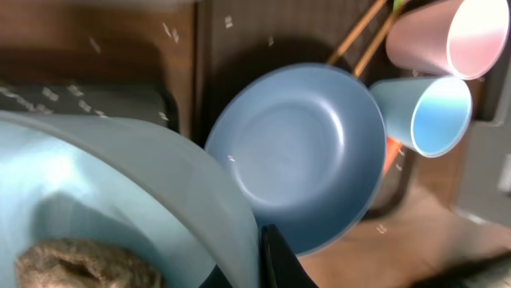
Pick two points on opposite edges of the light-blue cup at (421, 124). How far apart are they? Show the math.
True size ≈ 7.6 cm
Edge pixels: (420, 77), (422, 154)
Apparent size = √((422 − 420)² + (154 − 77)²) = 77 px
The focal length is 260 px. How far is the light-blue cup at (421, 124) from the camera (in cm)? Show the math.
Distance from the camera = focal length × true size / apparent size = 260 × 7.6 / 77 = 25.7 cm
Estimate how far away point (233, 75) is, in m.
0.254
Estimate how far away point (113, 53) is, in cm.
21.8
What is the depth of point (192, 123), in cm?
25.6
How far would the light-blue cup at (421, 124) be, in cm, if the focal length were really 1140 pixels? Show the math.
Distance from the camera = focal length × true size / apparent size = 1140 × 7.6 / 77 = 112.5 cm
